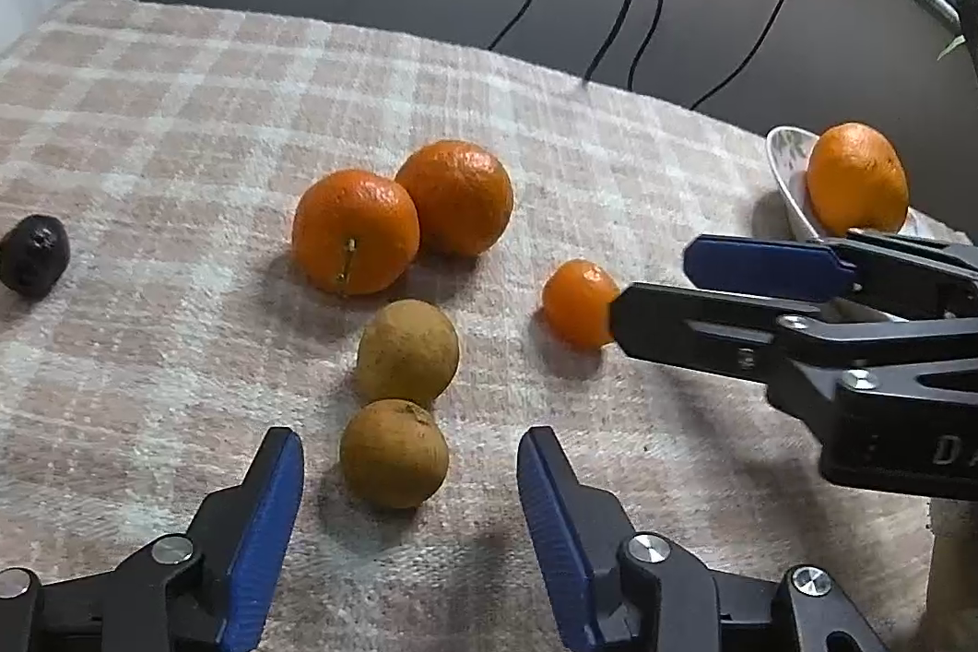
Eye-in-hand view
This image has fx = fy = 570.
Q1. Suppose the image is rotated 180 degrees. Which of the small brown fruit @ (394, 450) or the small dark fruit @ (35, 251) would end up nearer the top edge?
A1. the small brown fruit

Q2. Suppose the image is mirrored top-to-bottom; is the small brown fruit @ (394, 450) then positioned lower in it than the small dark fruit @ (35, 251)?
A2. no

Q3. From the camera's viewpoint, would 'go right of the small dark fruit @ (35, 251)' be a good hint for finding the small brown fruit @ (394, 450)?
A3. yes

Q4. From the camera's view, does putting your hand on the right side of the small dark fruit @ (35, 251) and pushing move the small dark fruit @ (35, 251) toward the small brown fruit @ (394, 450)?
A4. no

